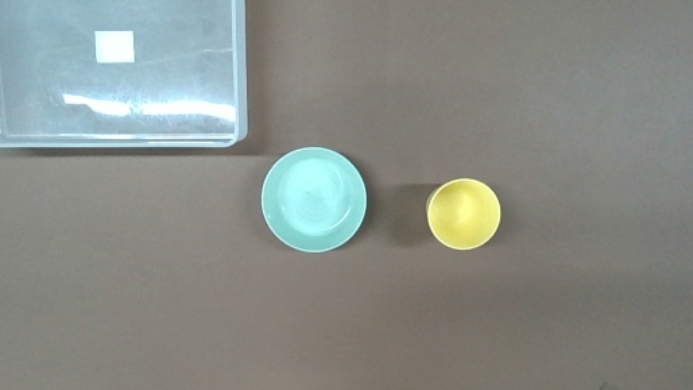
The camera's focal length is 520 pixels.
### Estimate the bowl's real width, not how big it looks in the image. Report lengths in cm.
12

